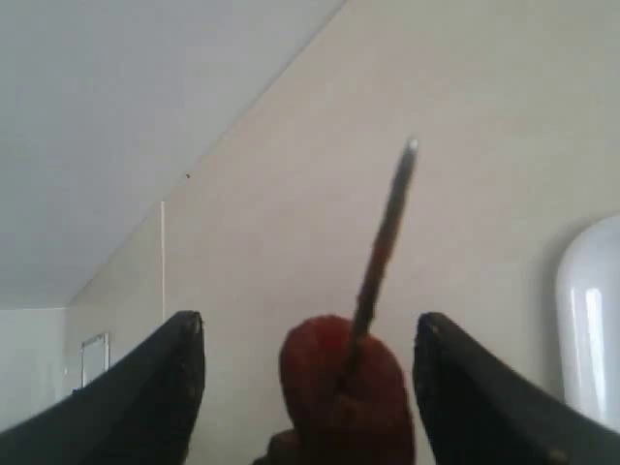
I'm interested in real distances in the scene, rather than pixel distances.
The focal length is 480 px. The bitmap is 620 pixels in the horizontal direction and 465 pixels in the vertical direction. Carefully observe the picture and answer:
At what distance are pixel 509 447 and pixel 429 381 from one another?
0.04 meters

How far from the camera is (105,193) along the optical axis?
2.305ft

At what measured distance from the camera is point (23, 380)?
4.363 feet

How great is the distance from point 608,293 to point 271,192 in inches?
11.91

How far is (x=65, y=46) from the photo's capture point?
15.15 inches

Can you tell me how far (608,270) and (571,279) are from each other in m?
0.01

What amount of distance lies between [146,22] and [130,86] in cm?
9.6

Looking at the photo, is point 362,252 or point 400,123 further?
point 362,252

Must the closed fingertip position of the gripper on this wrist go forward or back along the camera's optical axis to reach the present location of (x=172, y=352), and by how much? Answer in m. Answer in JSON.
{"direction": "back", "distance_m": 0.025}

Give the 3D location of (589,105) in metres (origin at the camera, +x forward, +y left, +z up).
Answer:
(0.203, -0.119, 0.046)

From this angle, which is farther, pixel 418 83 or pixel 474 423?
pixel 418 83

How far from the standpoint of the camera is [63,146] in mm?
549

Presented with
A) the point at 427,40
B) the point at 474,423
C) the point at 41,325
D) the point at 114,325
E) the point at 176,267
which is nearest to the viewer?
the point at 474,423

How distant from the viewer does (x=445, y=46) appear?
0.27 meters

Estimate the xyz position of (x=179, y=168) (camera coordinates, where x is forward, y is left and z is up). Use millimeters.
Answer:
(640, 172, 61)

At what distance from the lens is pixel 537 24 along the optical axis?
0.23 m

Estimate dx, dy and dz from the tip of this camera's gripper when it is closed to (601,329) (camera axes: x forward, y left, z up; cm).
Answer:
(6.9, -11.5, -1.4)

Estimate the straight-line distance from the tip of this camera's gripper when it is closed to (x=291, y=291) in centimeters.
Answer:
28.7

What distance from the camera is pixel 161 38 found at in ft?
1.27

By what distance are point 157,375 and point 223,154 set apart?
1.573 feet

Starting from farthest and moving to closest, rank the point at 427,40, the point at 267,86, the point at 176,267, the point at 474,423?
the point at 176,267
the point at 267,86
the point at 427,40
the point at 474,423

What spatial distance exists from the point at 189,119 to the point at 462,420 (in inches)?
18.74

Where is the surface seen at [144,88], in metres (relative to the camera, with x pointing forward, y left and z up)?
(0.454, 0.155, 0.118)

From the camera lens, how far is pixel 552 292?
0.21 m

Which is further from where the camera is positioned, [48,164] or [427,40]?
[48,164]

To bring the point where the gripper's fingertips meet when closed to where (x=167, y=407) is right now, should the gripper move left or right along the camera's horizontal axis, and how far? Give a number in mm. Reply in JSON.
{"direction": "left", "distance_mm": 27}

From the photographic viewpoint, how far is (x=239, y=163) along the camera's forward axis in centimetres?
51.0
